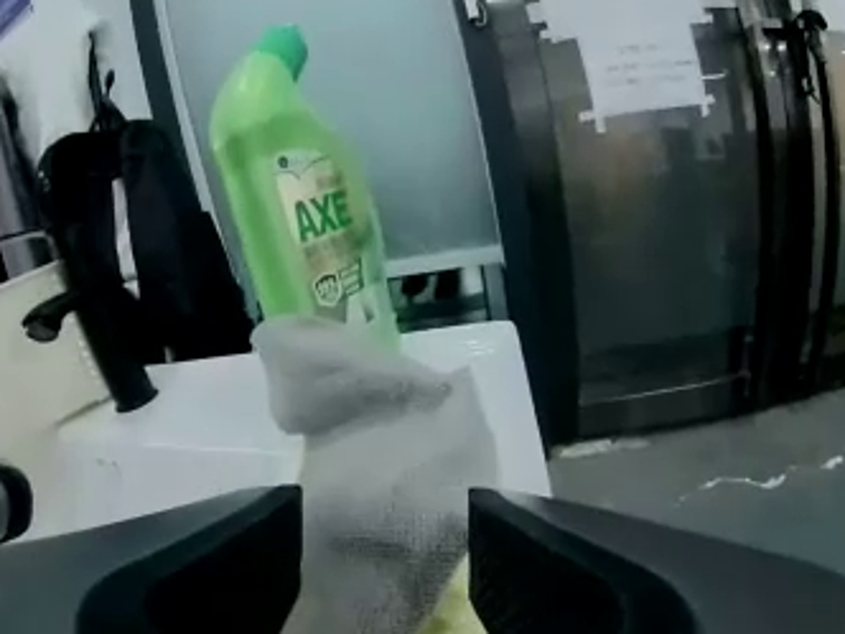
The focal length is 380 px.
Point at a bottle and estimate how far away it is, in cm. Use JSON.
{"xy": [296, 189], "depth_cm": 18.2}
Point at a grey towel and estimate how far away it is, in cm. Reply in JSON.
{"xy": [324, 367], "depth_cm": 17.6}
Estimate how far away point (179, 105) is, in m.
1.068
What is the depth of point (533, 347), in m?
1.024
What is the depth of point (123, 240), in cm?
59.0
